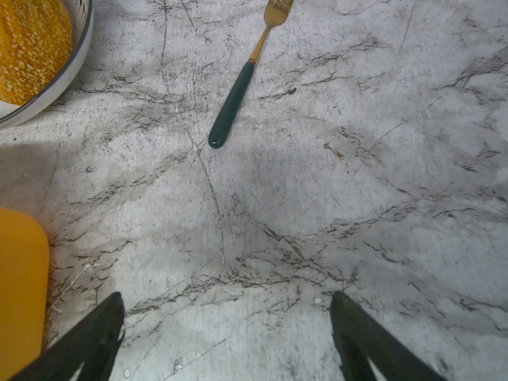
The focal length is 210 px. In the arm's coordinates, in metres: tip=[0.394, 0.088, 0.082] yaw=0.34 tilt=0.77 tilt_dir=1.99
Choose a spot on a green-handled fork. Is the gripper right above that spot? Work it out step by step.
Green-handled fork: pixel (234, 95)
Spot straight below the gripper: (236, 286)
Offset right in the image ≈ 0.000 m
Offset up in the image ≈ 0.150 m
Image right, in the arm's axes = (cos(yaw), sin(yaw)) = (cos(0.34), sin(0.34)) = (0.943, 0.333)
Image up, in the arm's axes = (-sin(yaw), cos(yaw)) = (-0.333, 0.943)
Move = offset right × image right + offset up × image up = 0.000 × (0.943, 0.333) + 0.150 × (-0.333, 0.943) = (-0.050, 0.141) m
Target = tip + move = (0.394, 0.088) + (-0.050, 0.141) = (0.344, 0.229) m
Length of the move = √((-0.050)² + 0.141²) = 0.150 m
Lined up (within 0.02 m)? 0.150 ≥ 0.02, so no
